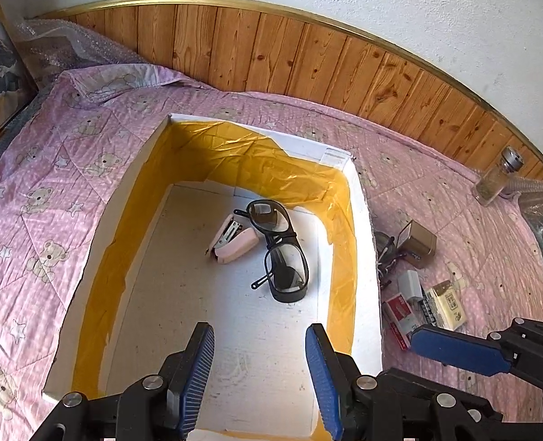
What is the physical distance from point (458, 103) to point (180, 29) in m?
0.672

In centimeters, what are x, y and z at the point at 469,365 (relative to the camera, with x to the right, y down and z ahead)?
(10.4, 6.9, 10.0)

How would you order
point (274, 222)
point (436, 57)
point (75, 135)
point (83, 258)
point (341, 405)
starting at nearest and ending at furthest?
point (341, 405) < point (83, 258) < point (274, 222) < point (75, 135) < point (436, 57)

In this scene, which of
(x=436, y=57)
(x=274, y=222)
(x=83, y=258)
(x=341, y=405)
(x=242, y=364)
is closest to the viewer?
(x=341, y=405)

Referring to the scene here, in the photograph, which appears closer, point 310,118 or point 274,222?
point 274,222

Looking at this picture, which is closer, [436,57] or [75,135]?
[75,135]

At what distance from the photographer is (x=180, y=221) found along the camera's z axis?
342 millimetres

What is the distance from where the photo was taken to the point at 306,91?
595 mm

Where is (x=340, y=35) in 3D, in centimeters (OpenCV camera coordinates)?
(14.8, -39.8, 47.9)

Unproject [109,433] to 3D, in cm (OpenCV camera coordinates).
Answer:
(-4.8, 6.1, 5.3)

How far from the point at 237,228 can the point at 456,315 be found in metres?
0.339

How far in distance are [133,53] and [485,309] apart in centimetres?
90.1

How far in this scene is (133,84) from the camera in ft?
1.715

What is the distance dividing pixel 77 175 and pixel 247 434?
432mm

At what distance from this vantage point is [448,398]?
0.059 meters

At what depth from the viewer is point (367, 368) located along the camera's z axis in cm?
17.3

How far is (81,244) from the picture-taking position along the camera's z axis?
293mm

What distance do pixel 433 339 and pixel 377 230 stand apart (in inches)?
12.44

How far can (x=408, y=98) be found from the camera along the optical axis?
56.5 centimetres

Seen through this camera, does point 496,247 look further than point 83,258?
Yes

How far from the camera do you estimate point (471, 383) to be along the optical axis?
28.2 cm

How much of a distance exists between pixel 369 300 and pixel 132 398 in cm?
18.9

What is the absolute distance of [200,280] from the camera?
300 millimetres
